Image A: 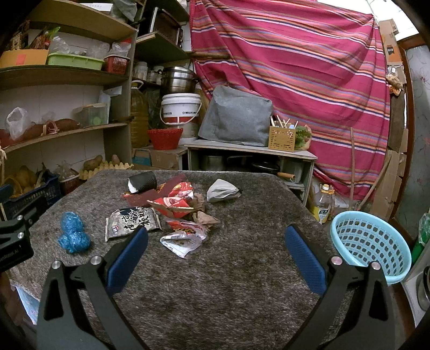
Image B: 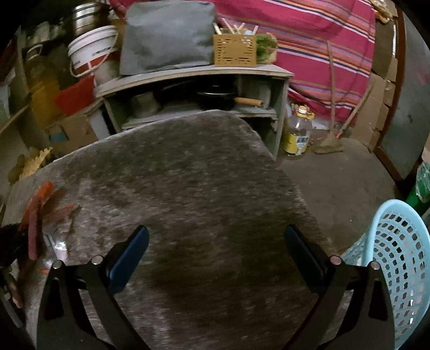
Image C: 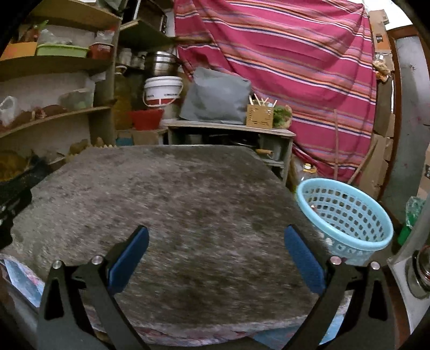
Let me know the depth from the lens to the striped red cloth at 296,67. The range from the camera to the striped red cloth at 296,67 is 38.6 inches.
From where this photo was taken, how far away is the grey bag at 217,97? The camera sees the grey bag at 217,97 at a depth of 36.5 inches.
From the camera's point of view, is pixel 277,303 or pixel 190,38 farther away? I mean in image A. Comparing pixel 277,303 and pixel 190,38, the more distant object is pixel 190,38.
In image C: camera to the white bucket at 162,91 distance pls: The distance from the camera to the white bucket at 162,91 is 40.5 inches.
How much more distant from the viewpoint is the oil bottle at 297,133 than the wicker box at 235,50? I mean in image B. Relative to the wicker box at 235,50, the oil bottle at 297,133 is further back by 15.8 inches.
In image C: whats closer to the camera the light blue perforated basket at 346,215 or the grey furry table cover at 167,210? Between the light blue perforated basket at 346,215 and the grey furry table cover at 167,210, the one closer to the camera is the grey furry table cover.
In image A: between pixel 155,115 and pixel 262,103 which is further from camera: Of pixel 155,115 and pixel 262,103, the more remote from the camera is pixel 155,115.
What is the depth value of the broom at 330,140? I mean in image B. The broom at 330,140 has a depth from the camera of 39.3 inches.
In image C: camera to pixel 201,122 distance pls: The camera is separated from pixel 201,122 by 40.7 inches.
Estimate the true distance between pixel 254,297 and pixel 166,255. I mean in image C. The Euclidean distance from pixel 254,297 to pixel 166,255 measures 4.3 inches.
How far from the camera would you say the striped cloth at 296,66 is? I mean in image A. The camera is separated from the striped cloth at 296,66 by 37.6 inches.
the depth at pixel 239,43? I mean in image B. The camera is separated from pixel 239,43 by 17.4 inches.
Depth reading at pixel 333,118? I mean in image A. Pixel 333,118 lies at roughly 40.3 inches from the camera.
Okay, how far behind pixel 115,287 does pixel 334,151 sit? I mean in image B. The distance from the camera to pixel 334,151 minus the distance to pixel 115,287 comes out to 37.0 inches.
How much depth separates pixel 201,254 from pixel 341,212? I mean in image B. The depth offset of pixel 341,212 relative to pixel 201,254 is 21.5 inches.
